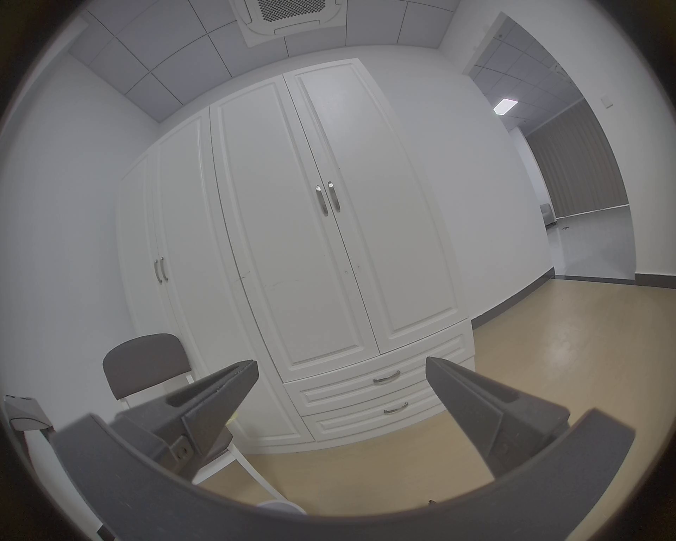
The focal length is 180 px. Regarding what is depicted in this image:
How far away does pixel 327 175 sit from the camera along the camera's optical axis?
0.615 meters

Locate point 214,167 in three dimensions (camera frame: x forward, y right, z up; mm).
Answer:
(605, -517, 431)

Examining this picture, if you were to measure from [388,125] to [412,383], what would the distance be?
1.051 metres

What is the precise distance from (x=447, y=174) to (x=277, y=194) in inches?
50.27

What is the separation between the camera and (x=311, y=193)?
61.7cm

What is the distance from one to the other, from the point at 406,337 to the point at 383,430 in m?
0.479

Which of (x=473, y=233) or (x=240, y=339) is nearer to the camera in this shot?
(x=240, y=339)

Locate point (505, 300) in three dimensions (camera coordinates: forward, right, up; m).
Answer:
(1.207, 1.416, -0.248)

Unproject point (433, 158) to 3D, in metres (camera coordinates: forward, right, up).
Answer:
(1.166, 0.730, 0.862)

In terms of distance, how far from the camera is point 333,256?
62.7cm

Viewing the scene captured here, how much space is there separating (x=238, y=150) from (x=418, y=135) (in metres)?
1.300

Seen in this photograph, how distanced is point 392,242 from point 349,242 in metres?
0.153

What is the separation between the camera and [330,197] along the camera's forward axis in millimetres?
616

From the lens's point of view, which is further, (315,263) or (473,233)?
(473,233)

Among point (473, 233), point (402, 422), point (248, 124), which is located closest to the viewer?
point (248, 124)

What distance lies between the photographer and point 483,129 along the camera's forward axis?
114.6 centimetres

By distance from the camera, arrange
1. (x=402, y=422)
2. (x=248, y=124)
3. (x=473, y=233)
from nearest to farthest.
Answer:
(x=248, y=124), (x=402, y=422), (x=473, y=233)

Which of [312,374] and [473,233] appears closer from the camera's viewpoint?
[312,374]

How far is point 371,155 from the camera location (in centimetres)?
61.3

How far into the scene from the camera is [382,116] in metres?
0.604

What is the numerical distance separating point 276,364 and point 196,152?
986 millimetres

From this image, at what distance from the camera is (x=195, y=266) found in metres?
0.619

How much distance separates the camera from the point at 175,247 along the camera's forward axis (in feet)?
2.016
